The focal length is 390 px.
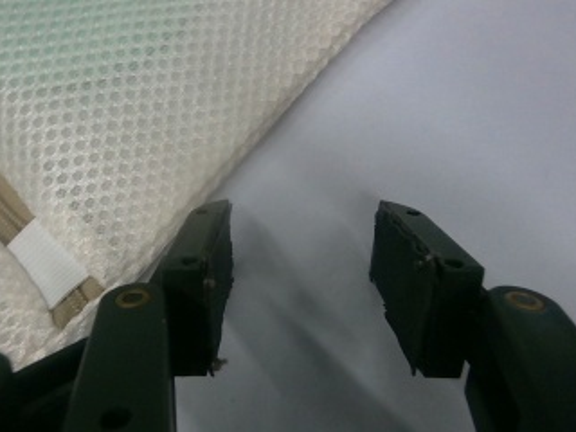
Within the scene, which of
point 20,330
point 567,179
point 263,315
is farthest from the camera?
point 567,179

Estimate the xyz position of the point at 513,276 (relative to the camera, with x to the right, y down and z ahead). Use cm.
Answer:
(6.7, 1.8, 12.0)

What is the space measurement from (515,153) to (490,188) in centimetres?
1.6

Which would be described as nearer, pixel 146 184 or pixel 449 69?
pixel 146 184

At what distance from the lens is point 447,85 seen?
0.14 metres

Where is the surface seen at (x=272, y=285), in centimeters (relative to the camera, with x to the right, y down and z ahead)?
(-0.5, 2.0, 11.3)

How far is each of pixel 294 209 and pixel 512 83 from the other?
9.1 centimetres

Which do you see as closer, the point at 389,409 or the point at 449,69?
the point at 389,409

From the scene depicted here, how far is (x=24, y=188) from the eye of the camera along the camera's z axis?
11.3 centimetres

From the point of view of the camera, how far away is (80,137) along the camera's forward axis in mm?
117

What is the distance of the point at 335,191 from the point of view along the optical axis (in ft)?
0.41

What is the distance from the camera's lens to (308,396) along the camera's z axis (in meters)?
0.10

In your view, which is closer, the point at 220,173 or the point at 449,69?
the point at 220,173

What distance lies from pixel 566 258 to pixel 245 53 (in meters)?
0.12

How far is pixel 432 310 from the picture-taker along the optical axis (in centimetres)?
7.2

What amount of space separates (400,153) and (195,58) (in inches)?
2.93

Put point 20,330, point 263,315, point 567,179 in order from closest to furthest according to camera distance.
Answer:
point 20,330, point 263,315, point 567,179

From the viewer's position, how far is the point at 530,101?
0.458 ft

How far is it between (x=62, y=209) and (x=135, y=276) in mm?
36

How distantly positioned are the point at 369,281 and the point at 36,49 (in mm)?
132

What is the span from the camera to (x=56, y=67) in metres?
0.12

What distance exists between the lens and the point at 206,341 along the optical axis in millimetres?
71

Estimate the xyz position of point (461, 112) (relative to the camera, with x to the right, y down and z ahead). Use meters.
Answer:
(0.059, -0.035, 0.136)
